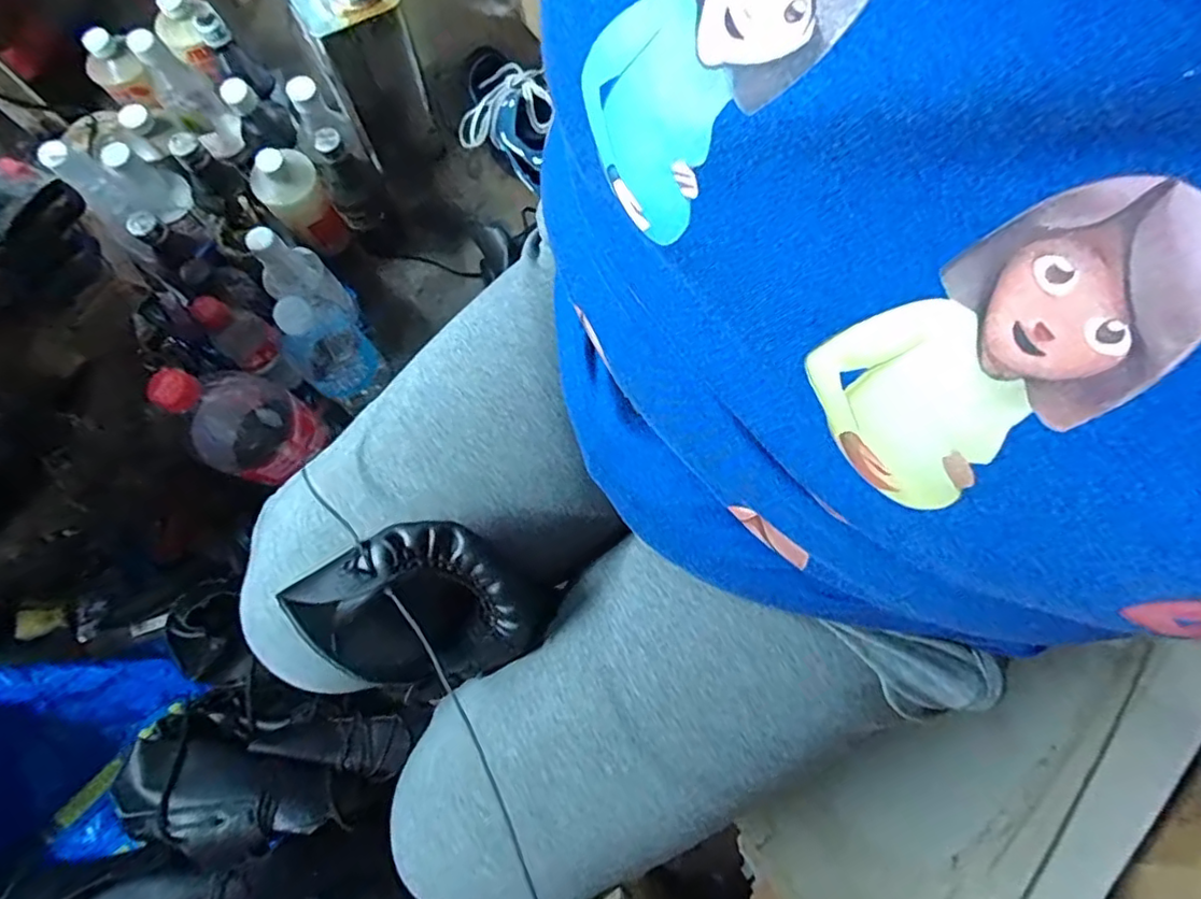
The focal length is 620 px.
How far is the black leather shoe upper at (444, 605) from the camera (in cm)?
31.0
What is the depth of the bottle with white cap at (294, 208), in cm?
75.1
